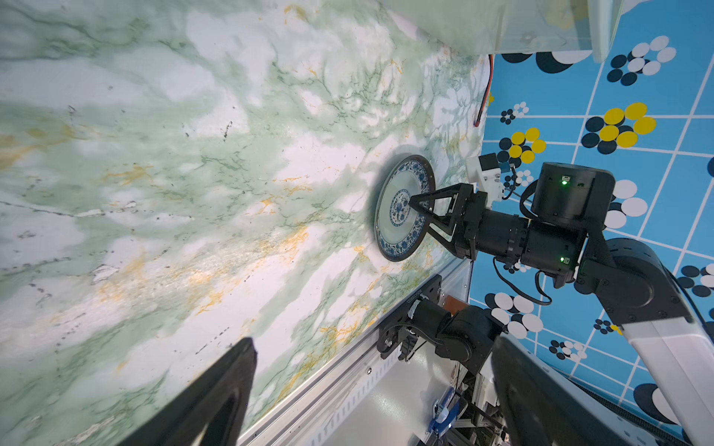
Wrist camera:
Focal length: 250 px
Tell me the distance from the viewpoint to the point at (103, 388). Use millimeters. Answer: The point at (103, 388) sits about 165mm away.
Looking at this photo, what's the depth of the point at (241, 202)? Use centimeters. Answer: Somewhere near 20.5cm.
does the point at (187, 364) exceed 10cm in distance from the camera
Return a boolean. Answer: true
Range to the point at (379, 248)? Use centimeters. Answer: It's 35.5cm away.
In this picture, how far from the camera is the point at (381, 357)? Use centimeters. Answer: It's about 43.5cm away.
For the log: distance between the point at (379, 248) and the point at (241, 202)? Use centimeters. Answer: My estimate is 20.1cm.
